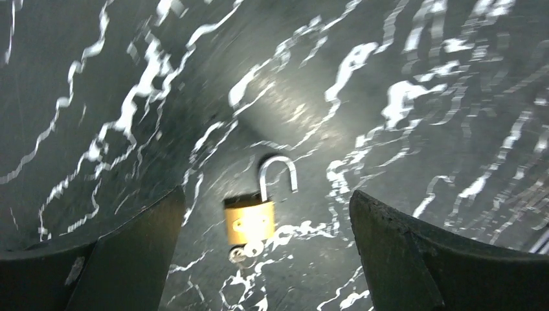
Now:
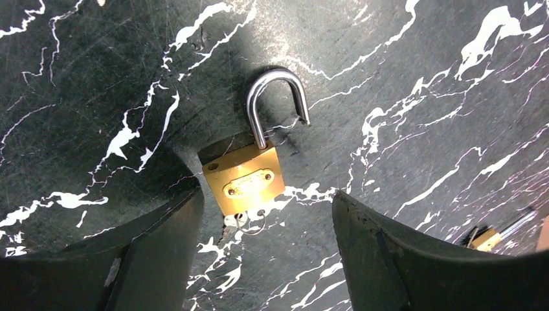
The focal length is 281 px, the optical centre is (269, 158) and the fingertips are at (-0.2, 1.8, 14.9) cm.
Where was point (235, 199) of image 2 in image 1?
[241, 231]
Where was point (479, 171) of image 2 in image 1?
[456, 195]
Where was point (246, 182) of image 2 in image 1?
[249, 222]
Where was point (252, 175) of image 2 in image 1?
[254, 217]
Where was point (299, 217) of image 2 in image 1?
[302, 250]
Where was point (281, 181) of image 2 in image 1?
[278, 222]
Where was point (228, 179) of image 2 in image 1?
[238, 216]
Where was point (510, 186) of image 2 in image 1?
[505, 205]
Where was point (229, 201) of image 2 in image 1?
[237, 232]
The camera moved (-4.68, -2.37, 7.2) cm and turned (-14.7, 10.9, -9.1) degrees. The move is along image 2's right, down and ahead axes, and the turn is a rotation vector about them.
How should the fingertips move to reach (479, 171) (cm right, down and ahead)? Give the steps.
Same point in image 1: (456, 195)
Lens distortion: small
Corrected for the turn = (456, 195) rotated by (14.7, -10.9, 9.1) degrees = (383, 145)
Shift in x = 383 - 479 = -96 px
Pixels from centre = 383 - 269 = 114 px
Depth = (focal length * move right - pixels from centre * move ahead) / shift = (281 * (-4.68) - 114 * 7.2) / (-96) = (-1315.08 - 820.8) / (-96) = -2135.88 / (-96) = 22.2 cm
Right of the camera ≈ 16.8 cm
Down from the camera ≈ 1.1 cm
From the fingertips = (right, down, depth) - fingertips = (16.8, 1.1, 22.2) - (-0.2, 1.8, 14.9) = (17.0, -0.7, 7.3) cm
Would closing now pinch that exact spot? no
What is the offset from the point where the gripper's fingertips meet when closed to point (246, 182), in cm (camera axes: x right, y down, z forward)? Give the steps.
Same point in image 1: (249, 222)
Lens distortion: small
Corrected for the turn = (249, 222) rotated by (14.7, -10.9, 9.1) degrees = (191, 142)
Shift in x = 191 - 246 = -55 px
Pixels from centre = 191 - 269 = -78 px
Depth = (focal length * move right - pixels from centre * move ahead) / shift = (281 * (-4.68) - (-78) * 7.2) / (-55) = (-1315.08 - (-561.6)) / (-55) = -753.48 / (-55) = 13.7 cm
Right of the camera = (x - centre x) * depth / focal length = (246 - 269) * 13.7 / 281 = -1.1 cm
Down from the camera = (y - centre y) * depth / focal length = (182 - 158) * 13.7 / 281 = 1.2 cm
From the fingertips = (right, down, depth) - fingertips = (-1.1, 1.2, 13.7) - (-0.2, 1.8, 14.9) = (-0.9, -0.6, -1.2) cm
Would closing now pinch that exact spot? maybe
